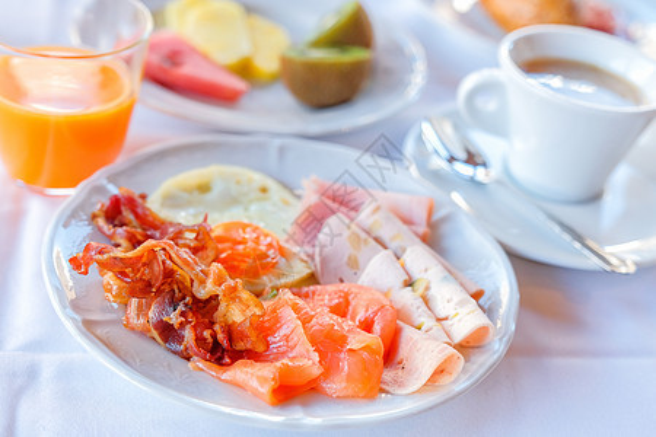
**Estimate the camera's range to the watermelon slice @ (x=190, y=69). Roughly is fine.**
Approx. 70 cm.

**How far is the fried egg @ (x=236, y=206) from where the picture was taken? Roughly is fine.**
Approx. 60 cm.

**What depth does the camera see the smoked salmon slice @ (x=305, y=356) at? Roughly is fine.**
Approx. 50 cm.

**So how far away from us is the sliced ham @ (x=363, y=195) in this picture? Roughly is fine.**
Approx. 61 cm.

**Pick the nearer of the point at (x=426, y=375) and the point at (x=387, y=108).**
The point at (x=426, y=375).

